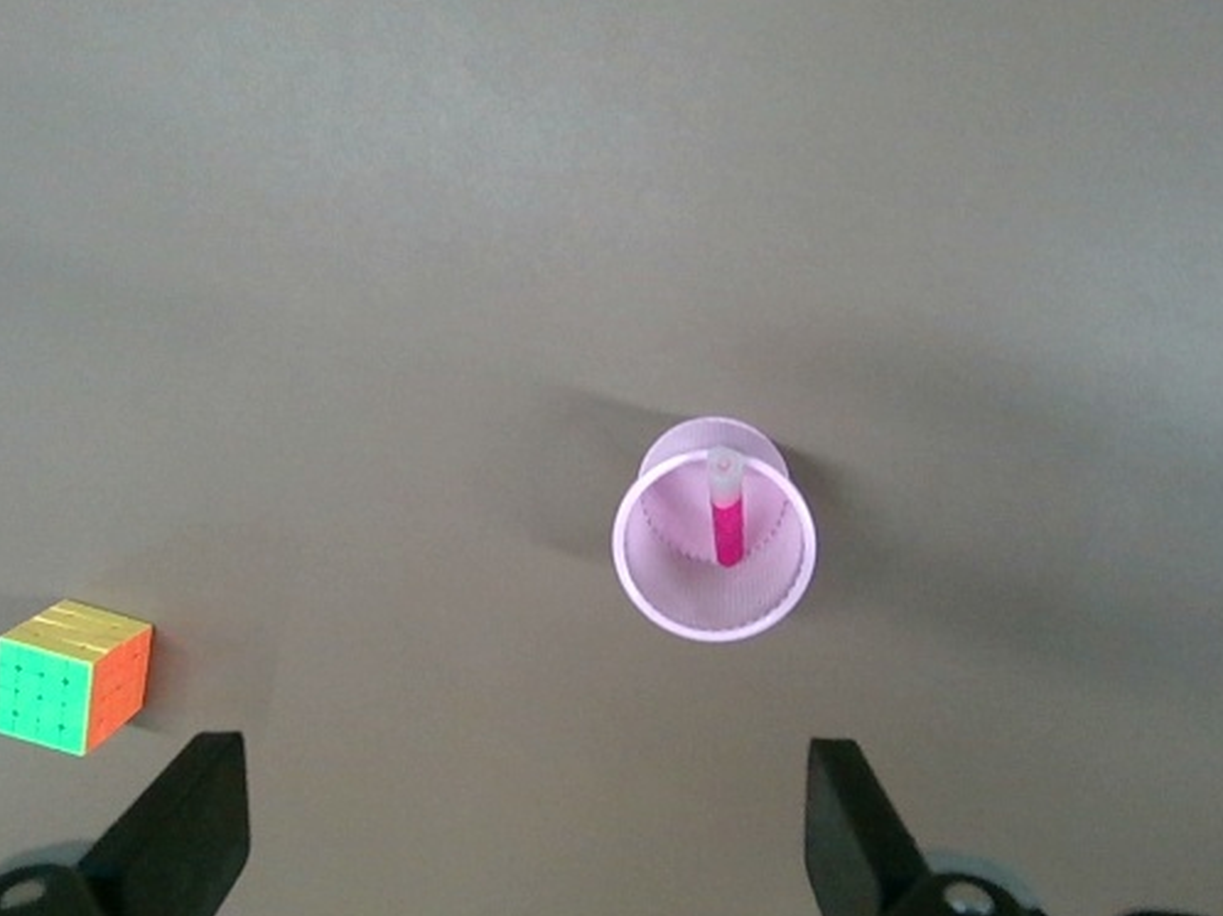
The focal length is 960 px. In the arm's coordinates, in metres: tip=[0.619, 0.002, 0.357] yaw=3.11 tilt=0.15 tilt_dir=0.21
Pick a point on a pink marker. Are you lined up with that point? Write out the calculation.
Pink marker: at (723, 462)
Where the gripper would land: (665, 469)
Error right in the image ≈ 0.031 m
Error up in the image ≈ 0.018 m
Image right, in the arm's axes = (cos(yaw), sin(yaw)) = (cos(3.11), sin(3.11)) = (-1.000, 0.032)
Image up, in the arm's axes = (-sin(yaw), cos(yaw)) = (-0.032, -1.000)
Move = error right · image right + error up · image up = 0.031 · (-1.000, 0.032) + 0.018 · (-0.032, -1.000) = (-0.032, -0.017) m
Goal = tip + move = (0.619, 0.002) + (-0.032, -0.017) = (0.587, -0.015) m
Distance to move = √((-0.032)² + (-0.017)²) = 0.036 m
Lined up (within 0.02 m)? 0.036 ≥ 0.02, so no
